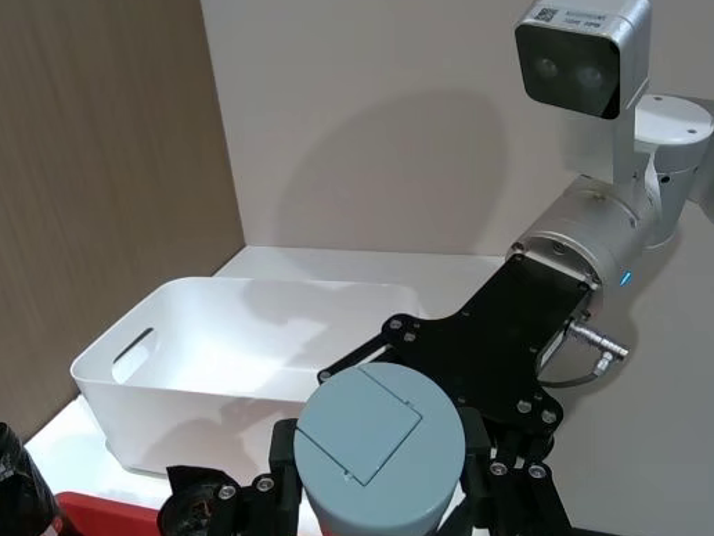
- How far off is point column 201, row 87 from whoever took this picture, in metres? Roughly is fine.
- about 0.83 metres
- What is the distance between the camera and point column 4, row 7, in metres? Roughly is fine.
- about 0.52 metres
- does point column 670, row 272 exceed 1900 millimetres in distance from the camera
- no
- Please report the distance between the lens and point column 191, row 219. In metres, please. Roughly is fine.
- about 0.83 metres
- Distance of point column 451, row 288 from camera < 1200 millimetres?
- yes
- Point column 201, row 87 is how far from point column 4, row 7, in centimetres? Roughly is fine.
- about 32 centimetres
